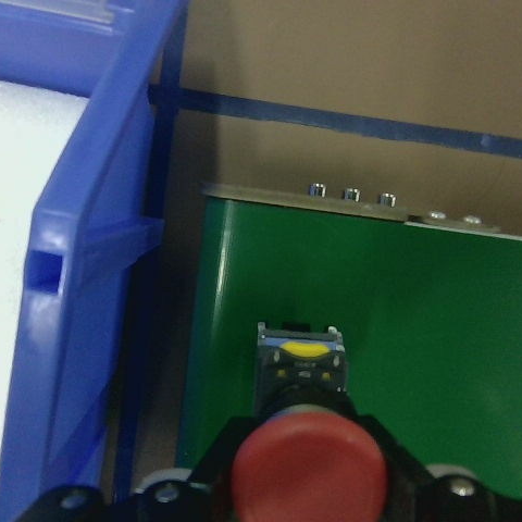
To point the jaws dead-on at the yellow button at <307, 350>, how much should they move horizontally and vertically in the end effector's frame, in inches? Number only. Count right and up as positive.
(0.1, 1.1)
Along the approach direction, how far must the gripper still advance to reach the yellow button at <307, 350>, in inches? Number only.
0.5
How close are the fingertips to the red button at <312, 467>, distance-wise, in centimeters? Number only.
4.0
